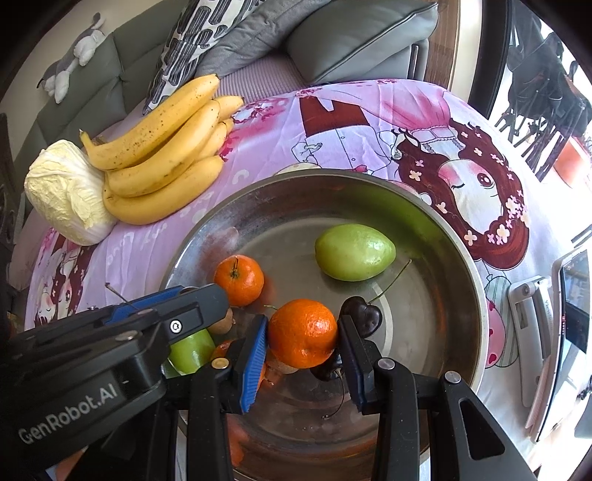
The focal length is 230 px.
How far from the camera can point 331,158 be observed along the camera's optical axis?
0.22 meters

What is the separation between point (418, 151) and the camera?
0.20 meters

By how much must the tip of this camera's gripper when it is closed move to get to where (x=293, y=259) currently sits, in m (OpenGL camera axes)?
(-0.007, 0.038, -0.052)

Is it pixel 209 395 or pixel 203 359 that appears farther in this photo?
pixel 203 359

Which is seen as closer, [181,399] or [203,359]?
[181,399]

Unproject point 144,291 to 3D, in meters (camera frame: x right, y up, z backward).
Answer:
(-0.161, -0.032, -0.195)

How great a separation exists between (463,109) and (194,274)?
0.42m

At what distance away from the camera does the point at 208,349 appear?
0.436ft

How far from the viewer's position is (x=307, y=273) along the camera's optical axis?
174 millimetres

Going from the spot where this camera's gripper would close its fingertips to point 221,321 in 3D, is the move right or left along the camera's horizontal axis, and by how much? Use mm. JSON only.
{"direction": "left", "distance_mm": 58}

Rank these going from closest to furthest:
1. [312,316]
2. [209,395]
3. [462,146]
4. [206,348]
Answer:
[209,395] < [312,316] < [206,348] < [462,146]

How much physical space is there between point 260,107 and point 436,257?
326 millimetres

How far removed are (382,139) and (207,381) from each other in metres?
0.27

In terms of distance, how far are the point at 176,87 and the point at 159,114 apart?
367 millimetres

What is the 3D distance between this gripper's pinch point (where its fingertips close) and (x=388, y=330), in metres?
0.07

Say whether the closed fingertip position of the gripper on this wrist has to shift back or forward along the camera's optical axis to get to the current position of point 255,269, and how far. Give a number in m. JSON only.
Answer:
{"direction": "forward", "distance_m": 0.029}

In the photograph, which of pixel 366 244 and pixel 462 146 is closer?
pixel 366 244

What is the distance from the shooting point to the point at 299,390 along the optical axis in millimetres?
142

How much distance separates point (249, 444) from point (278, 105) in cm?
40.6

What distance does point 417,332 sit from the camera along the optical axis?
5.54 inches

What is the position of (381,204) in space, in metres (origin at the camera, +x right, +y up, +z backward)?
(0.062, 0.044, -0.162)

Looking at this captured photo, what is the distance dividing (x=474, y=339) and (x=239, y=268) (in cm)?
16.6

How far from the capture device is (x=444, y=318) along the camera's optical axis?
0.443 ft

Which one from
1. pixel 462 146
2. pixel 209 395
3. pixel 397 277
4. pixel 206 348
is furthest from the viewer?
pixel 462 146

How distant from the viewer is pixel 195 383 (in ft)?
0.22

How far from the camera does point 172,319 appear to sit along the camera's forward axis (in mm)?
78

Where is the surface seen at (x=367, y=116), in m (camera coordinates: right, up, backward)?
(0.086, 0.185, -0.240)
